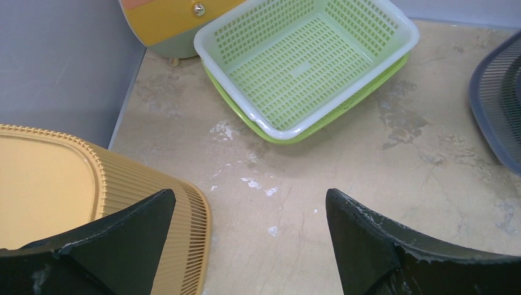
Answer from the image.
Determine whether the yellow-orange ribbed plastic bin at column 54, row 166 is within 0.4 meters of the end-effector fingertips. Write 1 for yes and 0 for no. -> 1
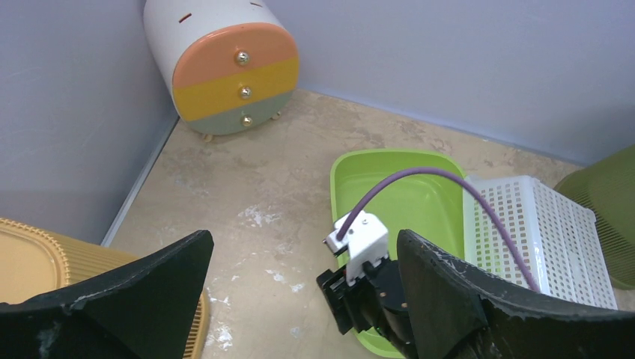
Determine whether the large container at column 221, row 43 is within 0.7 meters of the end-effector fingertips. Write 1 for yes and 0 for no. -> 1
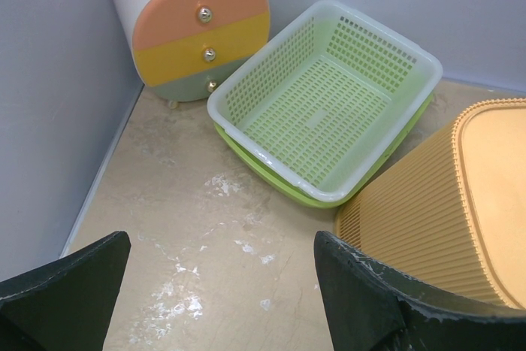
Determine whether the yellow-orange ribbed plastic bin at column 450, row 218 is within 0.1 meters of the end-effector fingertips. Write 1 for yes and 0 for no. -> 0
